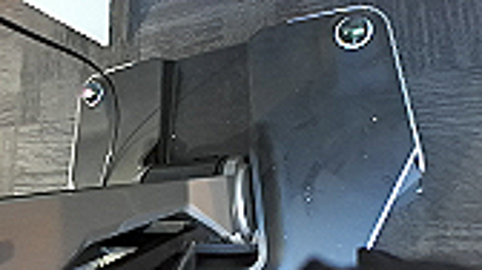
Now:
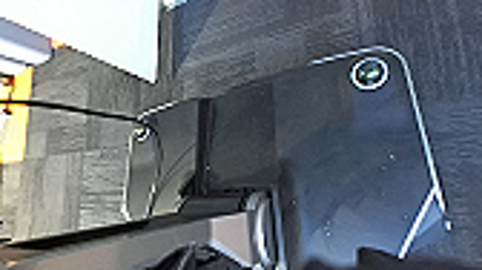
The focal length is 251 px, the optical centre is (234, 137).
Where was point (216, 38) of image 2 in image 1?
[179, 1]
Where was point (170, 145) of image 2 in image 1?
[128, 110]
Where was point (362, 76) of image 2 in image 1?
[345, 35]
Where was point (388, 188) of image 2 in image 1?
[370, 150]
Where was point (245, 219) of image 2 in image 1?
[225, 183]
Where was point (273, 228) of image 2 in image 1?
[253, 197]
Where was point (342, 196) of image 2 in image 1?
[323, 160]
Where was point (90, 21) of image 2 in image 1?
out of view
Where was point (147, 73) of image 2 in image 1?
[98, 34]
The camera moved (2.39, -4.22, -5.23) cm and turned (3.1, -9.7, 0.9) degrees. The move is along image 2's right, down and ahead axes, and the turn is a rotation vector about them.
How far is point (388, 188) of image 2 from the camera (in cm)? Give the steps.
Match in image 1: (370, 150)
Lens distortion: small
With the camera's turn undone = (370, 150) rotated by (-3.1, 9.7, -0.9) degrees = (432, 163)
Shift in x = 432 - 388 = 44 px
Pixels from centre = 432 - 234 = 198 px
Depth = (focal length * move right - pixels from centre * move ahead) / shift = (251 * 2.39 - 198 * (-5.23)) / 44 = (599.89 - (-1035.54)) / 44 = 1635.43 / 44 = 37.2 cm
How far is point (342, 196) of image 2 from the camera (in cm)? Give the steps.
Match in image 1: (323, 160)
Lens distortion: small
With the camera's turn undone = (323, 160) rotated by (-3.1, 9.7, -0.9) degrees = (376, 174)
Shift in x = 376 - 342 = 34 px
Pixels from centre = 376 - 234 = 142 px
Depth = (focal length * move right - pixels from centre * move ahead) / shift = (251 * 2.39 - 142 * (-5.23)) / 34 = (599.89 - (-742.66)) / 34 = 1342.55 / 34 = 39.5 cm
